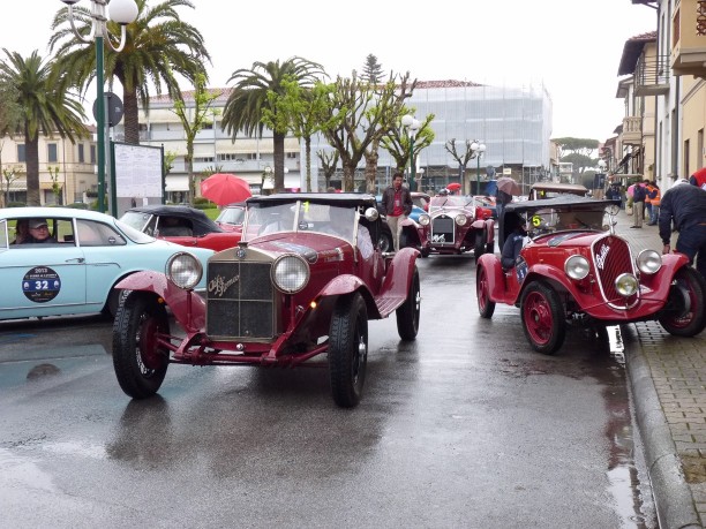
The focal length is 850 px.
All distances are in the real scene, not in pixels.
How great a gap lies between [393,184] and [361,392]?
11349mm

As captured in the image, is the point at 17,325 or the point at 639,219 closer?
the point at 17,325

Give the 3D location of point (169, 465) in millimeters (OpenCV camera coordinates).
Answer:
(-1118, 1220, 5152)

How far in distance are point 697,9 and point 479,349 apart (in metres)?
10.8

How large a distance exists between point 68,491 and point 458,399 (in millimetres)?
3231

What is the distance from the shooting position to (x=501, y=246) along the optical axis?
10602 millimetres

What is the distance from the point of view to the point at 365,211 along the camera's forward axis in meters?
8.23

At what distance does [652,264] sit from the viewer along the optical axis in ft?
28.6

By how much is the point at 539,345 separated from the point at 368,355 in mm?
1740

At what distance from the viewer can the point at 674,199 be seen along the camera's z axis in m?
10.4

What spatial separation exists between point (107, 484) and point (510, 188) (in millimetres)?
13969

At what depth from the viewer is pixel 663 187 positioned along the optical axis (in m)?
33.2

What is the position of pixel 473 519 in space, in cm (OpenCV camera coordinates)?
(60, 128, 425)

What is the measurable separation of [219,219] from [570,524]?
1430 cm

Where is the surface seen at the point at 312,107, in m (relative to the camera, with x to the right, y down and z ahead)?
(-1.87, -7.16, 38.72)

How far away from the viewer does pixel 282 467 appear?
5.08m

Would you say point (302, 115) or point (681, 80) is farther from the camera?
point (302, 115)

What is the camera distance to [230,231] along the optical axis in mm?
14523

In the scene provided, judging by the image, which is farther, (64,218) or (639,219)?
(639,219)

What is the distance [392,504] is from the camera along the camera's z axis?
4465 millimetres

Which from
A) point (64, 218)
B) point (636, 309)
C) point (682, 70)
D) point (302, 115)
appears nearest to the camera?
point (636, 309)

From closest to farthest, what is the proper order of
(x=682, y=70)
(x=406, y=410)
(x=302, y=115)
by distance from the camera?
(x=406, y=410)
(x=682, y=70)
(x=302, y=115)

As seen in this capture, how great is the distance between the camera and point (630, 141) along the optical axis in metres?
55.1
